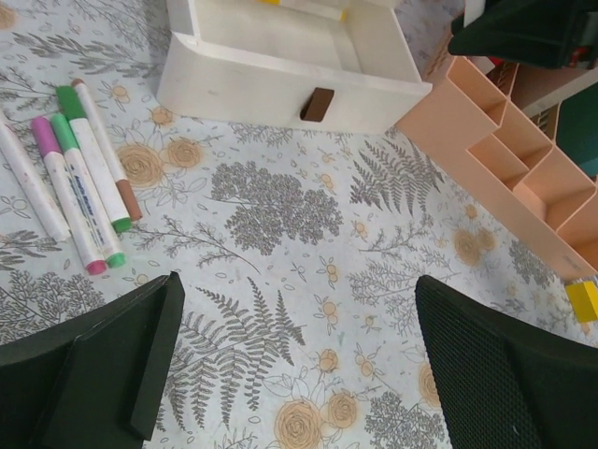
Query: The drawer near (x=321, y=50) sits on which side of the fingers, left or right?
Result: From the hand's current position, the drawer is to the right.
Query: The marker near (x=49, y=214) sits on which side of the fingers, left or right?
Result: From the hand's current position, the marker near (x=49, y=214) is to the left.
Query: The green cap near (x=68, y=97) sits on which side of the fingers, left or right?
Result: From the hand's current position, the green cap near (x=68, y=97) is to the left.
